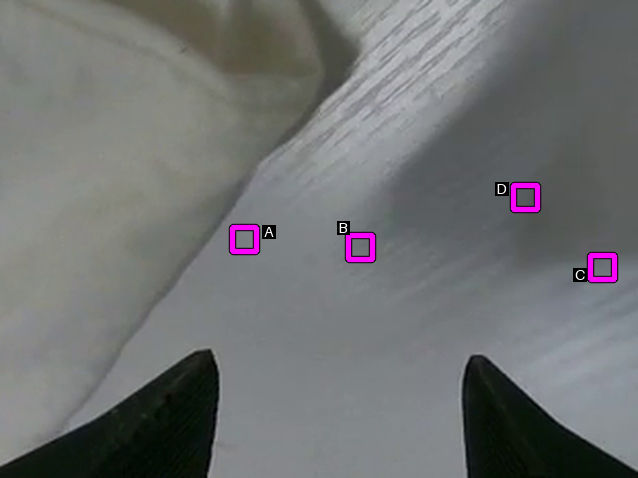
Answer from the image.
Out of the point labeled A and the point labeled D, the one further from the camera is the point labeled A.
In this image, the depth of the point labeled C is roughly 15.0 cm.
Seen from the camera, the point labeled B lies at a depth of 17.4 cm.
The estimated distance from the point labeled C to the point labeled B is 5.1 cm.
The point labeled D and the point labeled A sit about 6.8 cm from each other.
